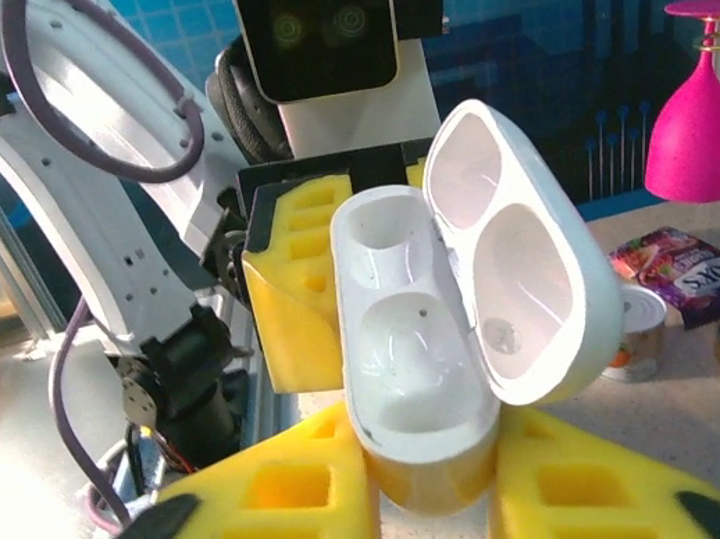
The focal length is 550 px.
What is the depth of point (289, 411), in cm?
54.4
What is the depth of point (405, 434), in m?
0.076
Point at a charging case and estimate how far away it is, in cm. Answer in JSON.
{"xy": [417, 452], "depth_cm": 7.4}
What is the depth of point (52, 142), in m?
0.352
